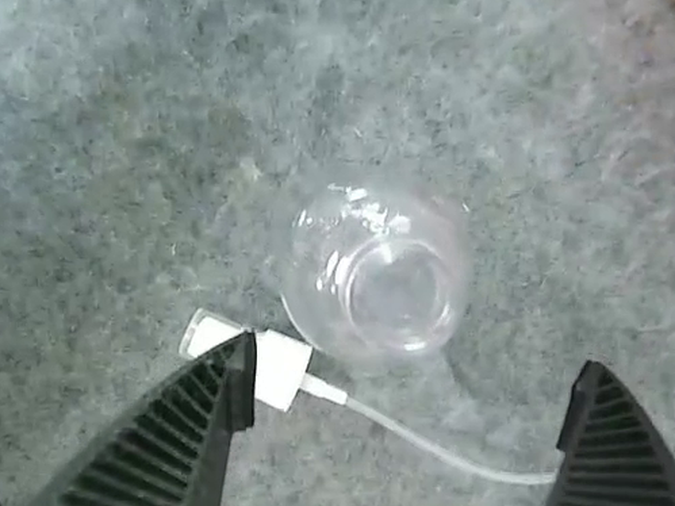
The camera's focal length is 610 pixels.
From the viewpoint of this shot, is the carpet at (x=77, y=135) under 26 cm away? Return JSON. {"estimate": true}
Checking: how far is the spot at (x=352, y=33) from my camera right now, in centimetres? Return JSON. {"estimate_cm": 20.2}
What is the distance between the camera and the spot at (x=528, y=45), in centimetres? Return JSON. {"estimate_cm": 20.8}
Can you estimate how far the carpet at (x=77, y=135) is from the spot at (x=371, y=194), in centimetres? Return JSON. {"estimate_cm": 9.9}
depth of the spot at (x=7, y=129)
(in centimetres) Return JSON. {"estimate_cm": 19.8}
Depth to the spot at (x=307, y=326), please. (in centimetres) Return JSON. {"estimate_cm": 21.0}
